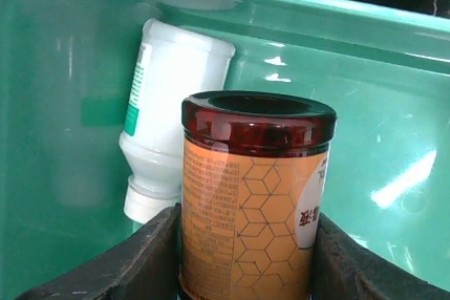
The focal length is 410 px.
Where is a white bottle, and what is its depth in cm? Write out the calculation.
Location: (168, 114)
Opposite edges: (132, 219), (191, 31)
Span in pixels = sqrt((191 - 132)**2 + (219 - 31)**2) = 197 px
True span ~ 9.8 cm
Depth = focal length * true span / span in pixels = 410 * 9.8 / 197 = 20.4 cm
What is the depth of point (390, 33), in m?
0.127
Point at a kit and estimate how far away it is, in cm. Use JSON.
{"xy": [17, 120], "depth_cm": 13.4}
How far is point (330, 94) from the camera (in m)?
0.220
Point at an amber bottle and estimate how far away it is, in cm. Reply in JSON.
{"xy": [255, 214], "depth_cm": 10.7}
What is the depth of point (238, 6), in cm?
13.1
